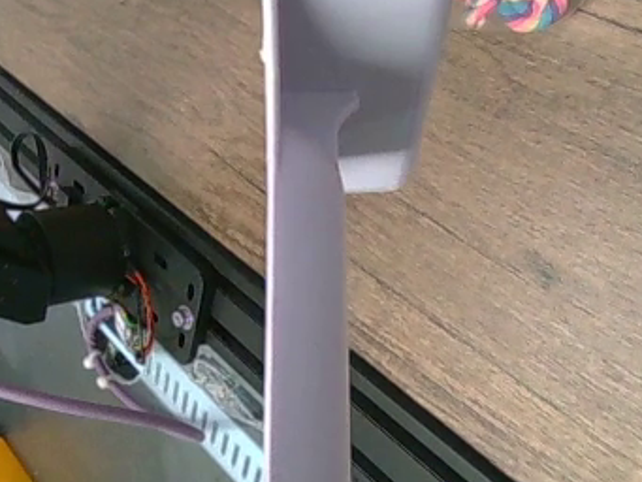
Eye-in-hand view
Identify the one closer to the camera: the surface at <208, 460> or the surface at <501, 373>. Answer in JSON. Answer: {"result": "surface at <501, 373>"}
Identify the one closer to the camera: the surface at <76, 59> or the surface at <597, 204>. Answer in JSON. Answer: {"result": "surface at <597, 204>"}
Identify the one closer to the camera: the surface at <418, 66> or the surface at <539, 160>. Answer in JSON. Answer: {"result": "surface at <418, 66>"}
